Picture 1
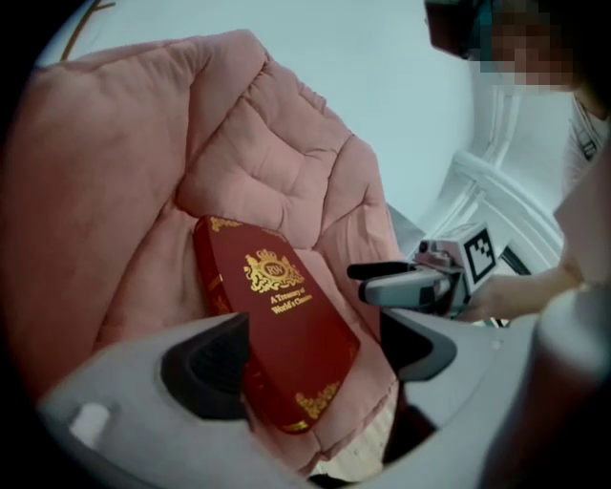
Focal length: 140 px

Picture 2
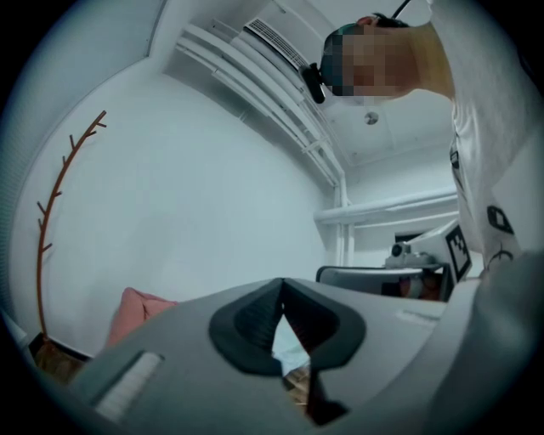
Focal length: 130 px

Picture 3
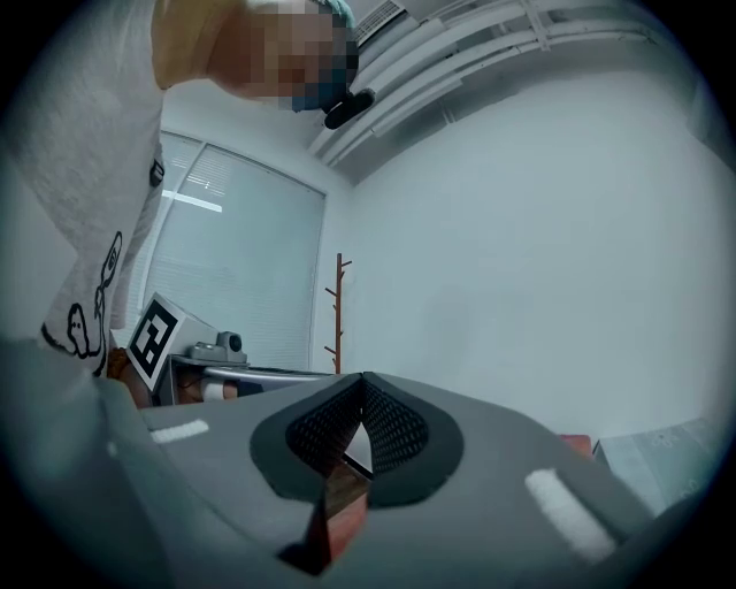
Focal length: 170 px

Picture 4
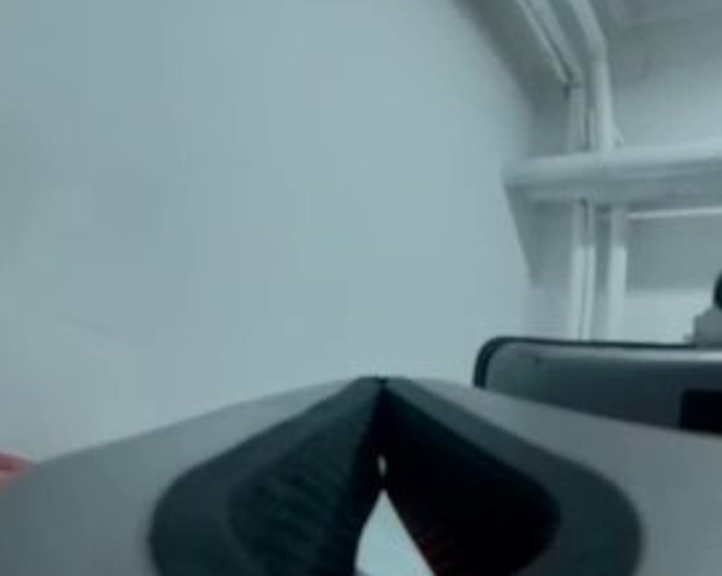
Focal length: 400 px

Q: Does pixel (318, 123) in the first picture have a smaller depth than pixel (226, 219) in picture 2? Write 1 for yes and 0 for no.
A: 1
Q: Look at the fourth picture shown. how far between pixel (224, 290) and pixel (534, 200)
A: Approx. 174.8 cm.
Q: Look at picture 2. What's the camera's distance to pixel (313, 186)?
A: Approx. 217.1 cm.
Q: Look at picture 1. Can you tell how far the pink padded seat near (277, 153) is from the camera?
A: Approx. 33.4 cm.
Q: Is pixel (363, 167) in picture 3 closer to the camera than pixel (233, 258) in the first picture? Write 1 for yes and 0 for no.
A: 0
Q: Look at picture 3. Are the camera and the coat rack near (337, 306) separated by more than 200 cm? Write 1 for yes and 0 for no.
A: 0
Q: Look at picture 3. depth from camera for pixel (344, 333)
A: Approx. 144.0 cm.
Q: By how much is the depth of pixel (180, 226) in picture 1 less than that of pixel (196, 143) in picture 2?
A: 78.3 cm.
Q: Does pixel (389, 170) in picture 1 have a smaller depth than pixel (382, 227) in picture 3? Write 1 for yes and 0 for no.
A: 1
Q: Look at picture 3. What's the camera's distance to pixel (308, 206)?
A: Approx. 134.2 cm.
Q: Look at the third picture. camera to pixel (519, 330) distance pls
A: Approx. 59.4 cm.
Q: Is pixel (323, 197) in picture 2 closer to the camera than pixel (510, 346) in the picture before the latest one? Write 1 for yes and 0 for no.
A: 0
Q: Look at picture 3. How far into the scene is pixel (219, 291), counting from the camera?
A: Approx. 87.0 cm.
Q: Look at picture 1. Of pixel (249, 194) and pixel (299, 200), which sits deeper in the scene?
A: Pixel (299, 200).
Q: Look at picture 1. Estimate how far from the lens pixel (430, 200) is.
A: Approx. 156.2 cm.
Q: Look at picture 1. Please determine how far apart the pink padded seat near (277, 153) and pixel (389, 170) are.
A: Approx. 97.6 cm.
